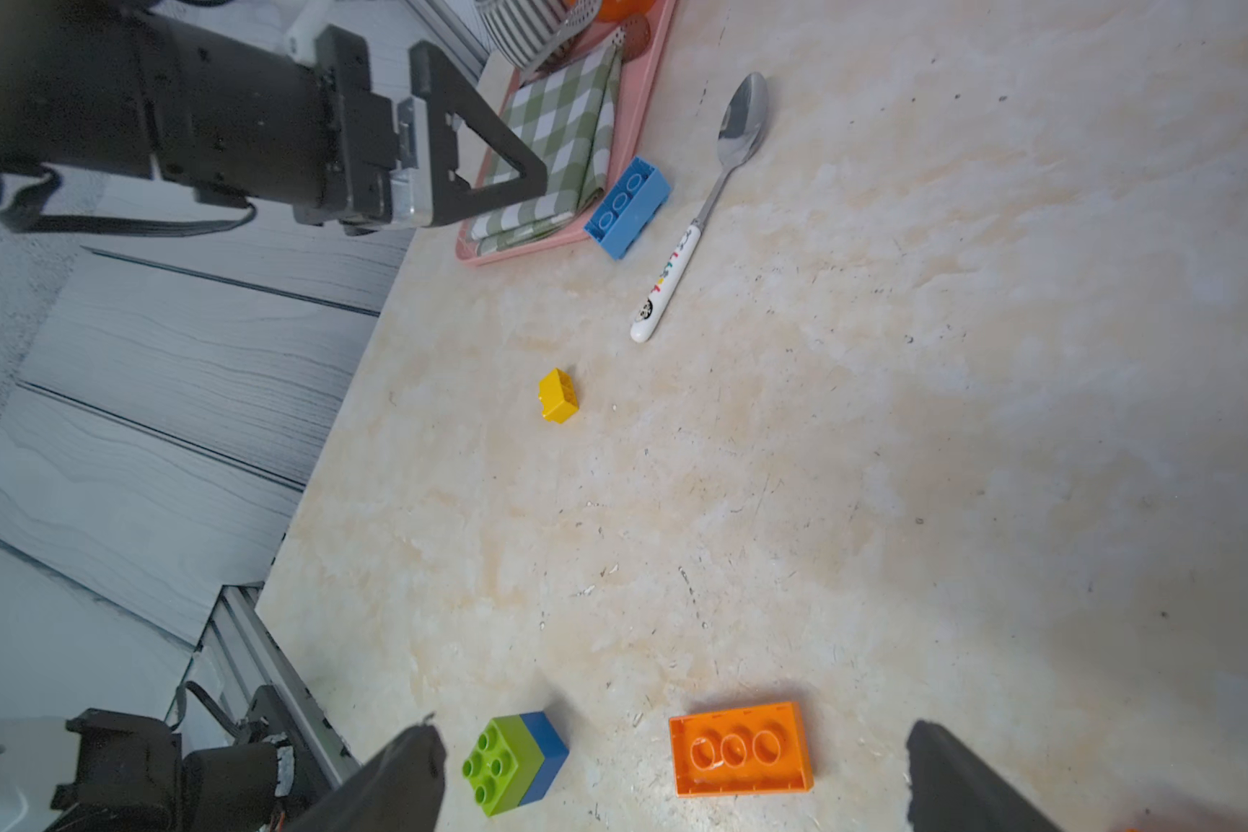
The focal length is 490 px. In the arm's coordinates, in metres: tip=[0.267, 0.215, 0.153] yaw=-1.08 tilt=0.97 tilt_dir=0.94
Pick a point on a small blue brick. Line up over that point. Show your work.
Small blue brick: at (538, 725)
Going straight down, the gripper lands at: (855, 698)
Gap right in the picture ≈ -0.175 m
Gap up in the picture ≈ -0.018 m
Picture right, in the arm's axes = (cos(yaw), sin(yaw)) = (cos(-1.08), sin(-1.08)) = (0.471, -0.882)
Picture up, in the arm's axes = (-sin(yaw), cos(yaw)) = (0.882, 0.471)
Move = gap right × picture right + gap up × picture up = -0.175 × (0.471, -0.882) + (-0.018) × (0.882, 0.471) = (-0.098, 0.146) m
Target = tip + move = (0.267, 0.215) + (-0.098, 0.146) = (0.169, 0.361) m
Distance to move = √((-0.098)² + 0.146²) = 0.176 m
Lined up before moving (within 0.02 m)? 0.176 ≥ 0.02, so no
